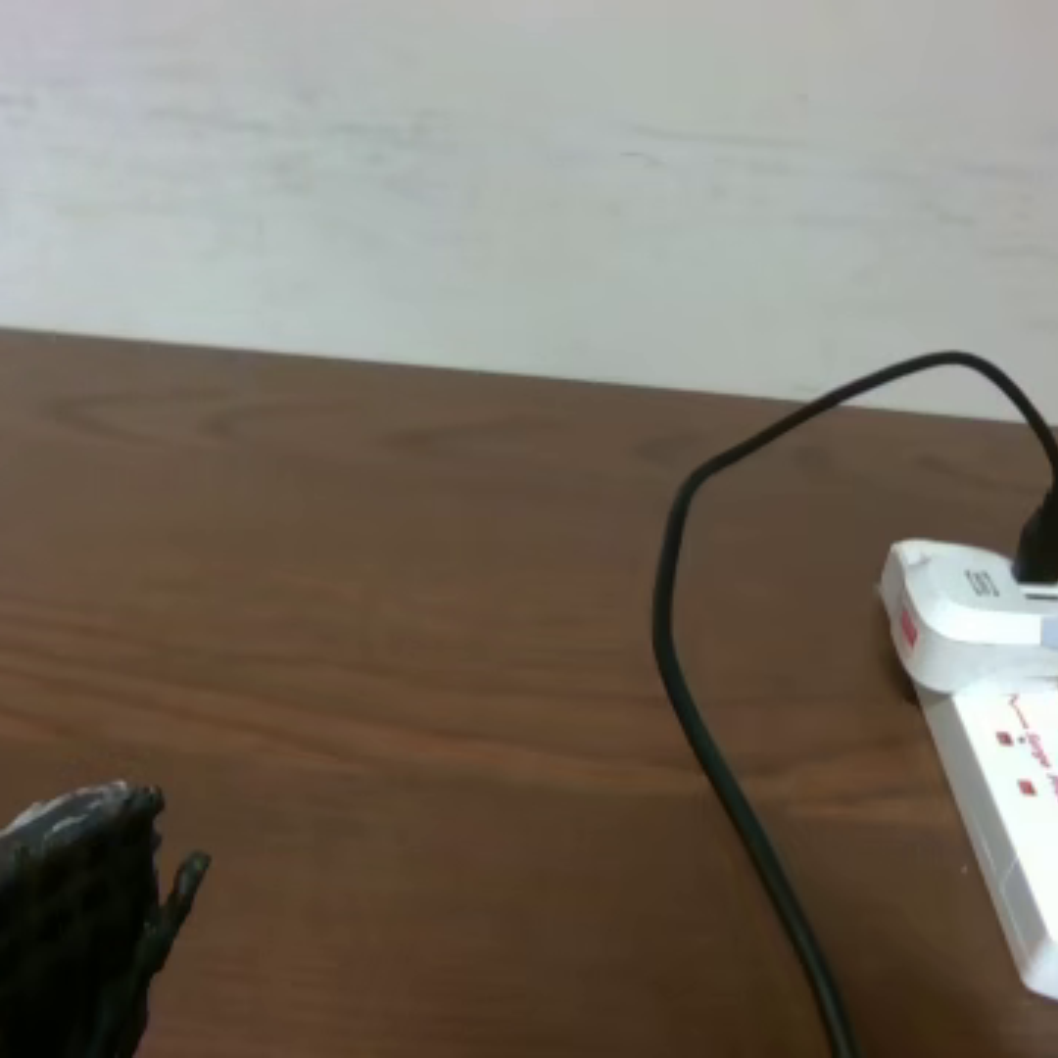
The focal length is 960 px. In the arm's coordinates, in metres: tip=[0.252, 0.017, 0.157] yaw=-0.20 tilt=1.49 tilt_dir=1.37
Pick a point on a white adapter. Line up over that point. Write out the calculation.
White adapter: at (994, 636)
Where the gripper would land: below the picture
Gap right in the picture ≈ 0.138 m
Gap up in the picture ≈ 0.205 m
Picture right, in the arm's axes = (cos(yaw), sin(yaw)) = (cos(-0.20), sin(-0.20)) = (0.980, -0.199)
Picture up, in the arm's axes = (-sin(yaw), cos(yaw)) = (0.199, 0.980)
Move = gap right * picture right + gap up * picture up = 0.138 * (0.980, -0.199) + 0.205 * (0.199, 0.980) = (0.176, 0.173) m
Goal = tip + move = (0.252, 0.017) + (0.176, 0.173) = (0.428, 0.190) m
Distance to move = sqrt(0.176^2 + 0.173^2) = 0.247 m
Lined up to begin with (within 0.02 m)? 0.247 >= 0.02, so no
